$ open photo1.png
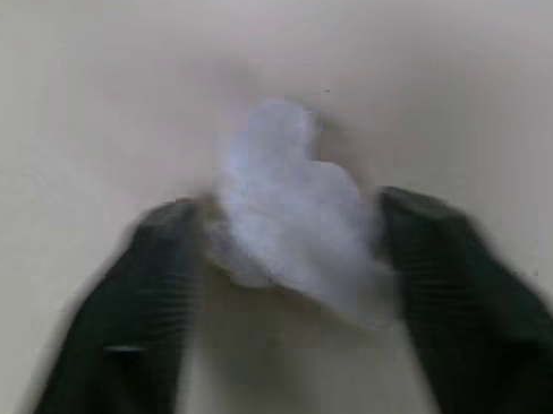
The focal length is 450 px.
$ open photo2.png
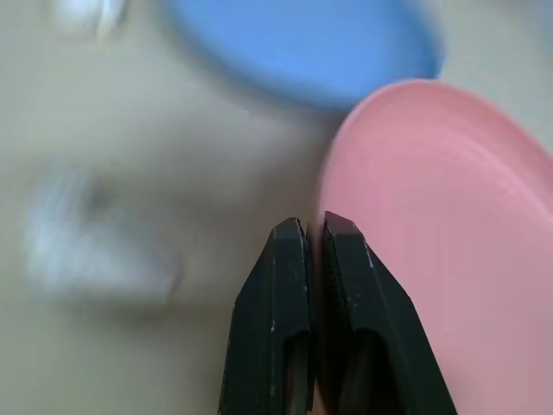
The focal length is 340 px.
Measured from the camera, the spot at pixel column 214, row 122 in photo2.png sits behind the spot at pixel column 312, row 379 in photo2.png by 111 millimeters.
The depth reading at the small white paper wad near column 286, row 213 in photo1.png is 96 millimeters.
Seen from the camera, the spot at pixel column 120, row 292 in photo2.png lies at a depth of 116 millimeters.
